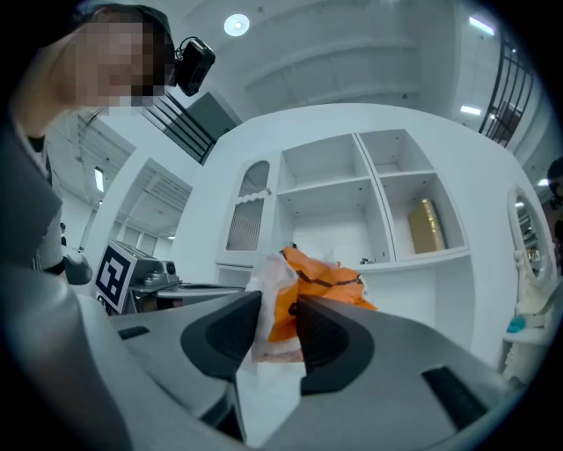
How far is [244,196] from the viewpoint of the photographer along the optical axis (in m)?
0.634

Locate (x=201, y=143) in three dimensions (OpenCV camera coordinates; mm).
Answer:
(-1483, -1499, 2009)

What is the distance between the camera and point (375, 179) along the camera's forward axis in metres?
0.409

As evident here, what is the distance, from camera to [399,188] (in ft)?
1.397

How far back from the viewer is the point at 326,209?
0.632 m

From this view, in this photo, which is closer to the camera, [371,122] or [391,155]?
[391,155]

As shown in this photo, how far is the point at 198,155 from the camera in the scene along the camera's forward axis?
6.434ft

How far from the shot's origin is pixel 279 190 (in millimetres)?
582

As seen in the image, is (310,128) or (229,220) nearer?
(229,220)

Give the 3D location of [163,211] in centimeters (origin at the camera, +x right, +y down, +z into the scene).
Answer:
(-305.0, -32.1, 272.6)

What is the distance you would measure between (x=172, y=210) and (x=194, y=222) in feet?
7.007

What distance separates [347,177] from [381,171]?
209mm

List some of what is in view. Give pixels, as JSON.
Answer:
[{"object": "pack", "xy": [325, 286]}]

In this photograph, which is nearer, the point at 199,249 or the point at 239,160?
the point at 199,249

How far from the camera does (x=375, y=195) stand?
1.300 feet

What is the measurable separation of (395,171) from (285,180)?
63.4 centimetres

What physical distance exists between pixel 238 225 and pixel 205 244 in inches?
25.79

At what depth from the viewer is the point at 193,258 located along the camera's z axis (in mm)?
1029
